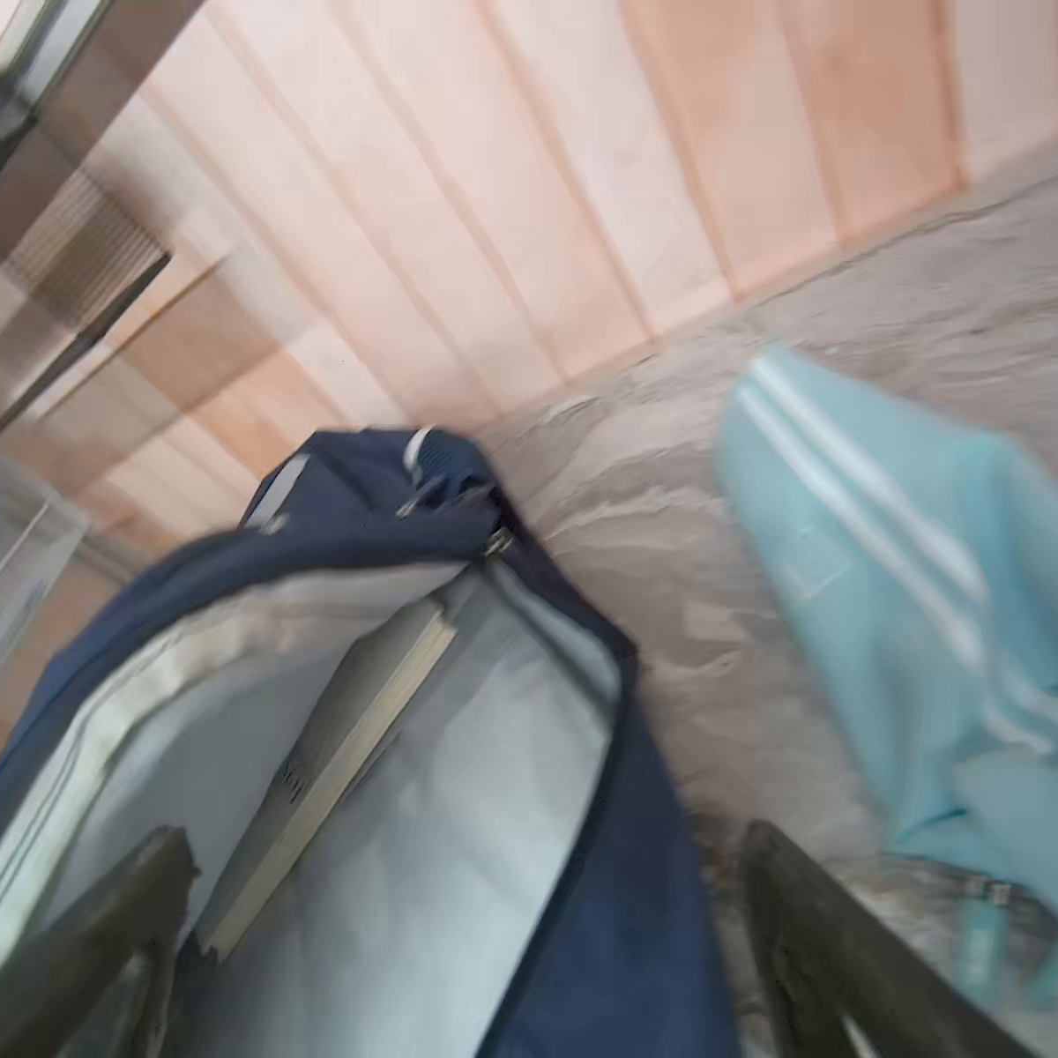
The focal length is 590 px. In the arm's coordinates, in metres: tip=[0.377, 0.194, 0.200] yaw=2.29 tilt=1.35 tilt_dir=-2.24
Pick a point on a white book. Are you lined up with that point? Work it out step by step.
White book: pixel (339, 740)
Where the gripper would land if lowered straight down: (794, 1027)
Error right in the picture ≈ -0.173 m
Error up in the picture ≈ 0.125 m
Picture right, in the arm's axes = (cos(yaw), sin(yaw)) = (cos(2.29), sin(2.29)) = (-0.659, 0.752)
Picture up, in the arm's axes = (-sin(yaw), cos(yaw)) = (-0.752, -0.659)
Move = error right × picture right + error up × picture up = -0.173 × (-0.659, 0.752) + 0.125 × (-0.752, -0.659) = (0.020, -0.212) m
Goal = tip + move = (0.377, 0.194) + (0.020, -0.212) = (0.397, -0.018) m
Distance to move = √(0.020² + (-0.212)²) = 0.213 m
Lined up (within 0.02 m)? 0.213 ≥ 0.02, so no
